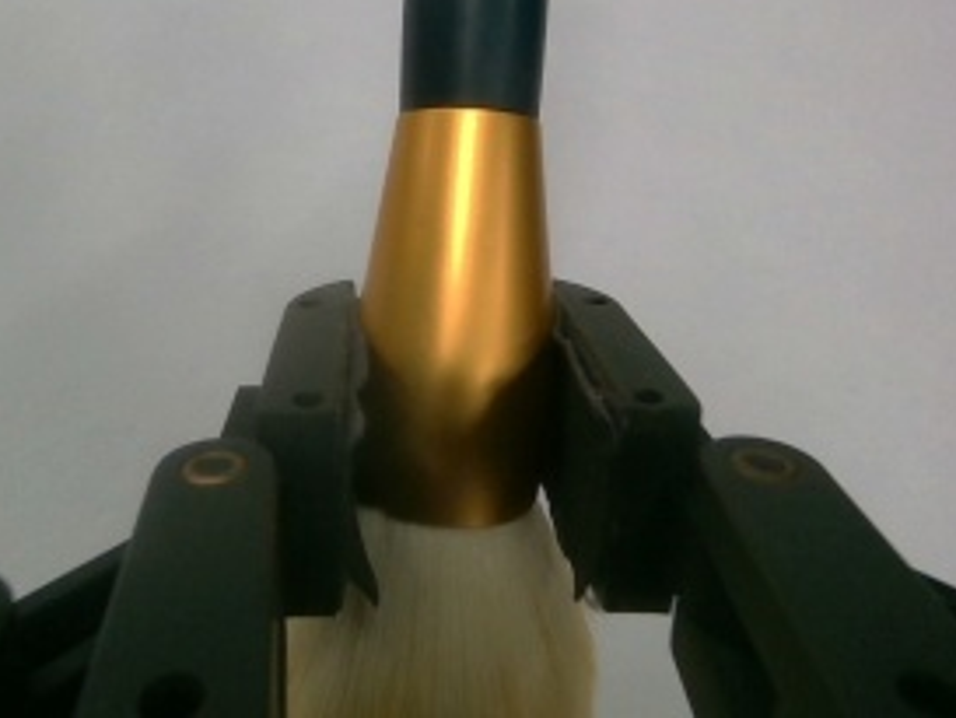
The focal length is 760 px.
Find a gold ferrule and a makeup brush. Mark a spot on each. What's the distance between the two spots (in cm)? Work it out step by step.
Gold ferrule: pixel (453, 302), depth ≈ 7.3 cm
Makeup brush: pixel (470, 642), depth ≈ 7.4 cm
Offset across the image ≈ 3.3 cm
Depth offset = 7.4 − 7.3 = 0.1 cm
Total distance = √(offset across the image² + depth offset²) = √(3.3² + 0.1²) = 3.3 cm
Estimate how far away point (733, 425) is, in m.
0.178
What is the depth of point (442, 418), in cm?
7.5
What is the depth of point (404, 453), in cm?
7.7
